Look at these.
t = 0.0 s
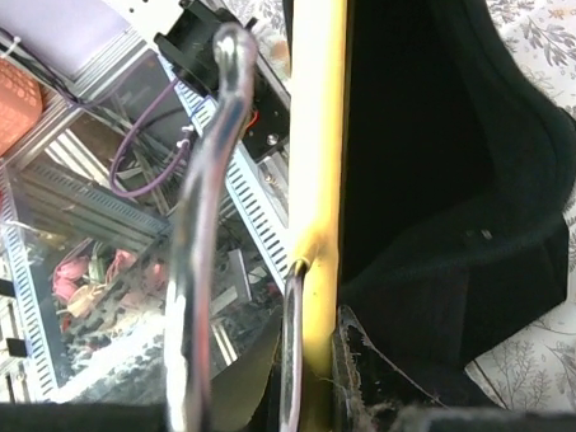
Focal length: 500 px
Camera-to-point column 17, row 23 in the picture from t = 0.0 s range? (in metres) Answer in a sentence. It's roughly 0.791 m from the lens.
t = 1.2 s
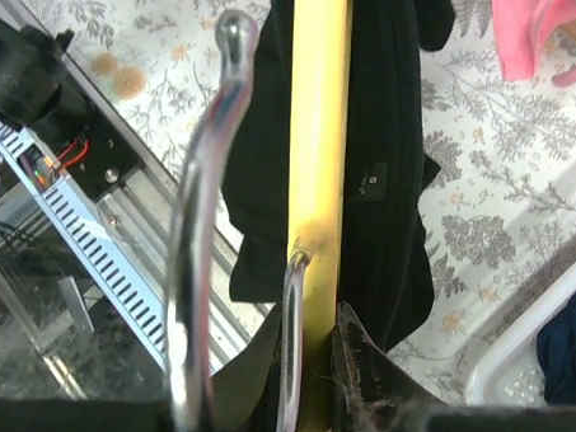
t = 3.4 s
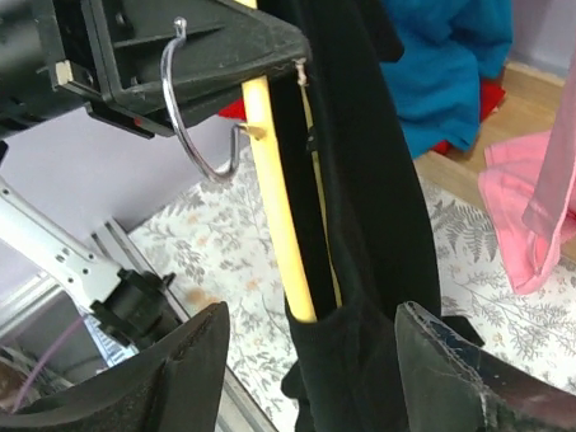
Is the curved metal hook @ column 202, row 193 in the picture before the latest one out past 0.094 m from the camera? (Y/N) N
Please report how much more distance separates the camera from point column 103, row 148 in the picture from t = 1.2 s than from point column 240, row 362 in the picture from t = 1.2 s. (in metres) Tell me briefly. by 0.462 m
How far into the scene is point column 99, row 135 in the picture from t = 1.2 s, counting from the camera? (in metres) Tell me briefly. Maybe 0.561 m.
